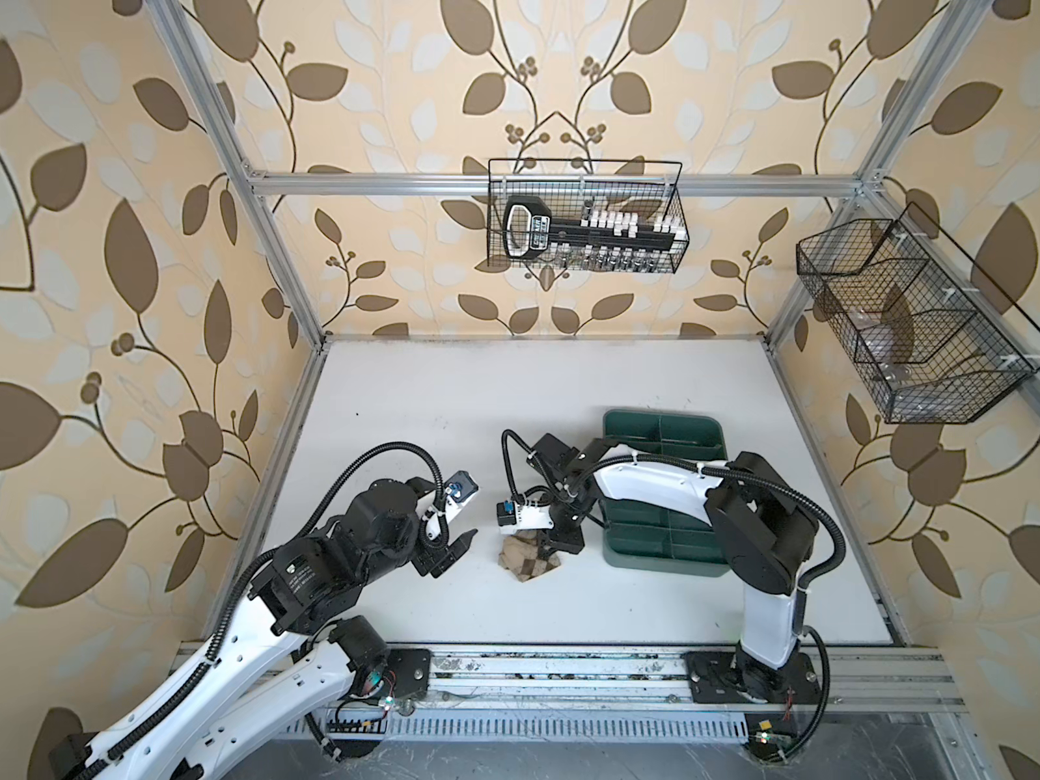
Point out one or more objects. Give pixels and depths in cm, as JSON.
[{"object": "black white tool in basket", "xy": [601, 237], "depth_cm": 84.0}, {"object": "aluminium base rail", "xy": [473, 693], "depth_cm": 73.7}]
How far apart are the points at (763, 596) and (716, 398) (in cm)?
65.7
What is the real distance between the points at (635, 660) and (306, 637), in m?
0.532
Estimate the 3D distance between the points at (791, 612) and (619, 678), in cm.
32.2
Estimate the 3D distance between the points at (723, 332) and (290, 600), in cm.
115.3
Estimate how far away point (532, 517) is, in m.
0.783
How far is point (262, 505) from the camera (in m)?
0.993
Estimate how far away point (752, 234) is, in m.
1.036
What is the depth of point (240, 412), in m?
0.941
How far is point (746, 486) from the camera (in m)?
0.544
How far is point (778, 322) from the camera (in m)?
1.199
